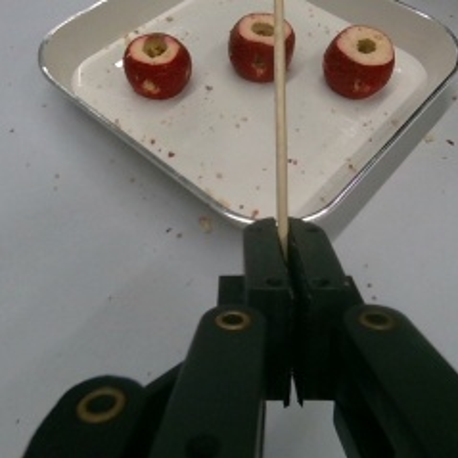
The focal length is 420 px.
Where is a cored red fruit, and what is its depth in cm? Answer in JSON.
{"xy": [158, 62], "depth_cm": 17.3}
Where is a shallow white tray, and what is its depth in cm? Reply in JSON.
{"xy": [202, 133], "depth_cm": 17.7}
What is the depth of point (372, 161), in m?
0.151
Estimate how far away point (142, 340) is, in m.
0.135
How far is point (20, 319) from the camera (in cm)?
13.7
